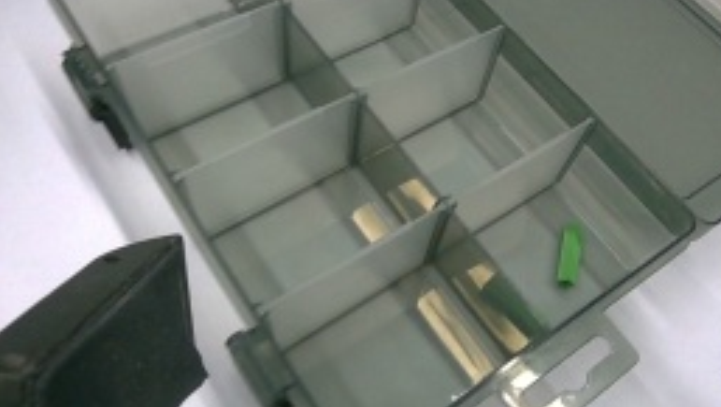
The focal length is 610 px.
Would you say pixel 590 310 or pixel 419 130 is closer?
pixel 590 310

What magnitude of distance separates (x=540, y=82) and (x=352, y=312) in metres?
0.106

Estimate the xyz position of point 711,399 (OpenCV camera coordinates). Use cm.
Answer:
(12.0, 6.7, 19.6)

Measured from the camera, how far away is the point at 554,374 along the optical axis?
0.163 metres

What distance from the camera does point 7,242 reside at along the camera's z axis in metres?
0.212

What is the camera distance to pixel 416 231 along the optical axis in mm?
182

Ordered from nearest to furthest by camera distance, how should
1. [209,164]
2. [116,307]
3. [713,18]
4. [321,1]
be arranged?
[116,307]
[209,164]
[321,1]
[713,18]

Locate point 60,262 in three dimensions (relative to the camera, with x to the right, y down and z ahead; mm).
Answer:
(-99, 20, 209)

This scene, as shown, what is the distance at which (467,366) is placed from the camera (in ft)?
0.647

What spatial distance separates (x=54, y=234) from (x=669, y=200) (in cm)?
20.4

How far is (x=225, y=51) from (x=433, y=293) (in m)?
0.112

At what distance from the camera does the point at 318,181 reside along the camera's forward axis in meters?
0.228

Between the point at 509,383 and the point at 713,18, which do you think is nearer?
the point at 509,383

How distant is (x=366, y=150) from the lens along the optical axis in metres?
0.216

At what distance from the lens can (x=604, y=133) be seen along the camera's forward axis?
20.0cm

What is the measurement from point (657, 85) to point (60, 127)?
246 millimetres

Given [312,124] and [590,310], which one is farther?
[312,124]

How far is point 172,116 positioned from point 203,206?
0.168ft

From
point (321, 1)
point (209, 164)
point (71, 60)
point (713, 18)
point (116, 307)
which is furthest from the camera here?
point (713, 18)

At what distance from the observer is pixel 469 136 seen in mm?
245

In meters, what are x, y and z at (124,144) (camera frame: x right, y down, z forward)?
(-0.084, -0.021, 0.226)

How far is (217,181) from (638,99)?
0.181 m

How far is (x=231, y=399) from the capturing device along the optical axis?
0.622 feet
